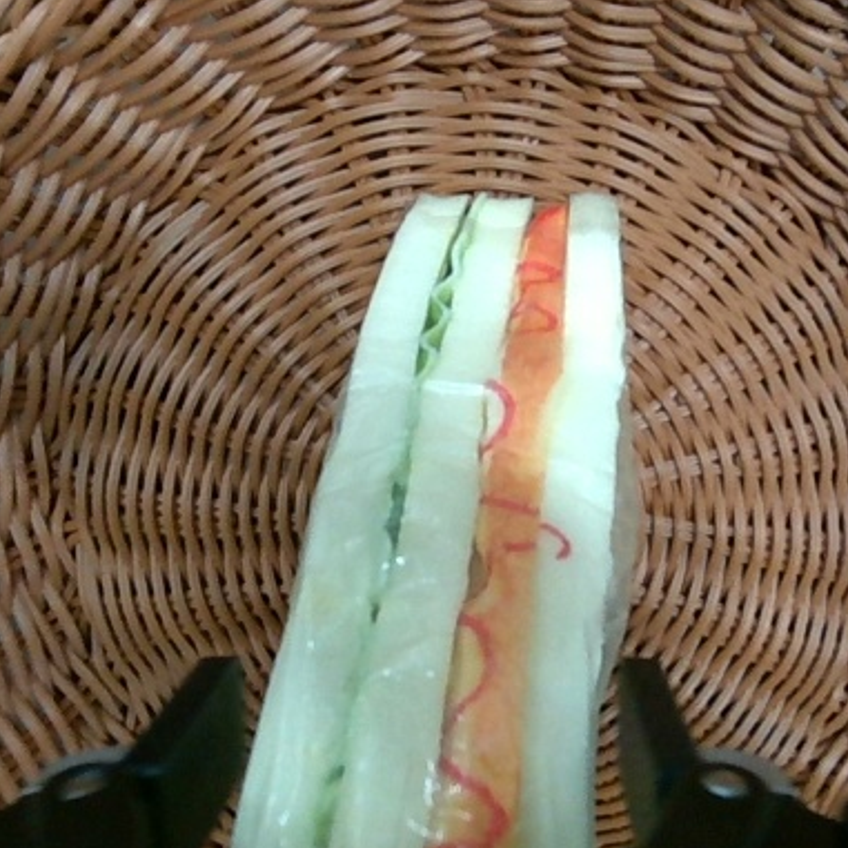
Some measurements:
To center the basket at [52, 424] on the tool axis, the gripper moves 10.3 centimetres to the left and 3.9 centimetres up.
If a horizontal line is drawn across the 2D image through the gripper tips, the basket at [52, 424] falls above it.
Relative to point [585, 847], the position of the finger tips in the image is higher.
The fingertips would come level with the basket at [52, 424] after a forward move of 6.5 centimetres.
